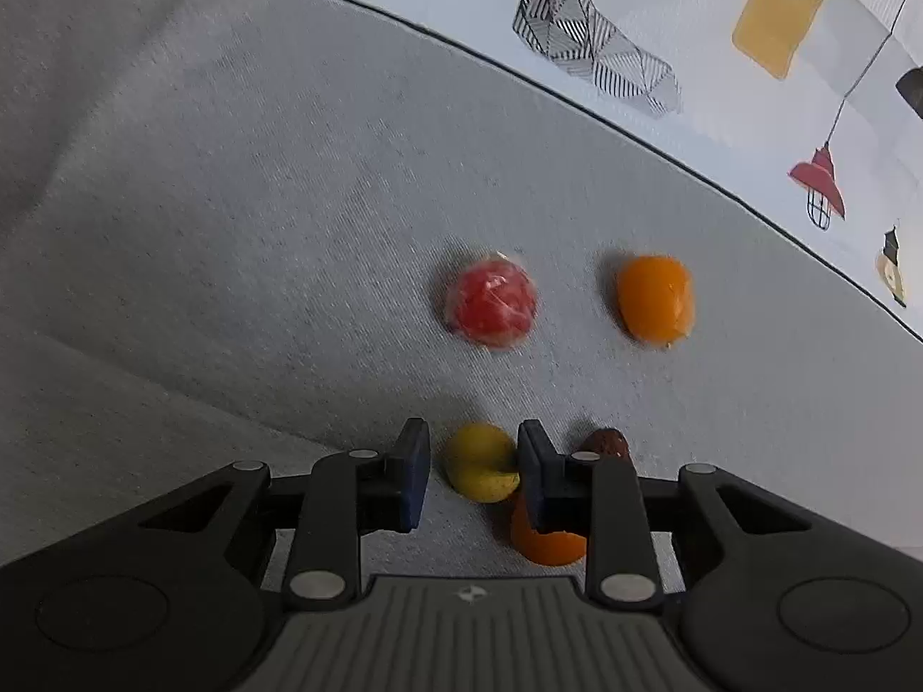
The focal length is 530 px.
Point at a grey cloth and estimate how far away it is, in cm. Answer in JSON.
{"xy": [205, 189], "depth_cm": 17.4}
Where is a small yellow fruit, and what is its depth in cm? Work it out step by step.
Location: (482, 468)
Endpoints: (476, 422), (485, 502)
Span in pixels = √((485 - 476)² + (502 - 422)²) = 81 px
Real span ≈ 2.7 cm
Depth = focal length × real span / span in pixels = 530 × 2.7 / 81 = 17.7 cm
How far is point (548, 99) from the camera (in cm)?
26.9
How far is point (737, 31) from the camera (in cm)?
31.2
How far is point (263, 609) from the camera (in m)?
0.05
